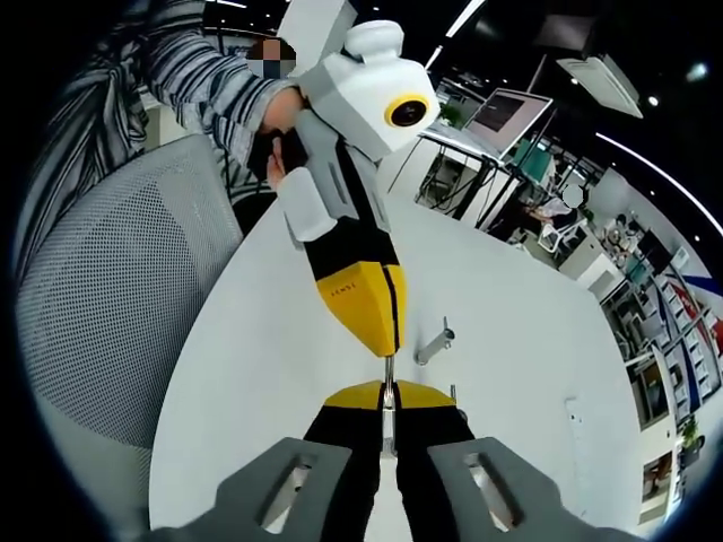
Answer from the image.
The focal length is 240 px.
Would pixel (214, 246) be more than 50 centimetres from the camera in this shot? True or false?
false
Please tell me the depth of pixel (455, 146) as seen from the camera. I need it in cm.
48 centimetres or so.
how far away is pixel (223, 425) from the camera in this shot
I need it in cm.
Maybe 15 centimetres.
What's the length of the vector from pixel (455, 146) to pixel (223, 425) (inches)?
25 inches
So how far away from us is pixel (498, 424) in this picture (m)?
0.23 metres, roughly.
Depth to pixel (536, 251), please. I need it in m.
2.40 metres, roughly.
